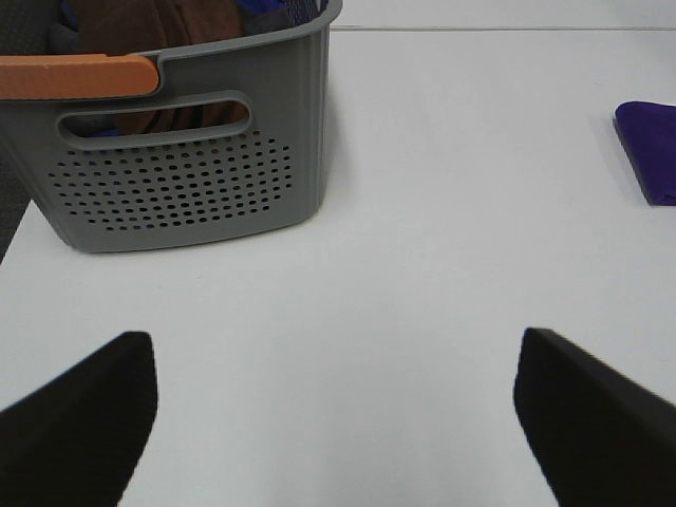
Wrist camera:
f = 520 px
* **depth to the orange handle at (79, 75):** 28 centimeters
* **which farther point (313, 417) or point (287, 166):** Point (287, 166)
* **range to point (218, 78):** 32 centimeters
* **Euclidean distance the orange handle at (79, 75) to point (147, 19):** 20 centimeters
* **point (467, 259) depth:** 44 centimeters
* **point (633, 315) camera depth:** 41 centimeters
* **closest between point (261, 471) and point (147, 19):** Point (261, 471)
